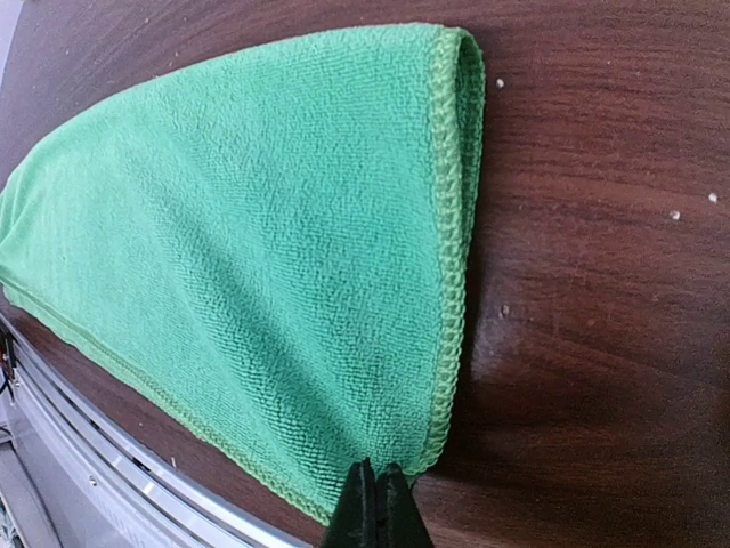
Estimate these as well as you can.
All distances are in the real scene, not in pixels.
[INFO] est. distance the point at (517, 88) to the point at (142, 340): 190 millimetres.
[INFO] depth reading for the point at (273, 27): 119 millimetres.
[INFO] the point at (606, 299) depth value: 82 millimetres.
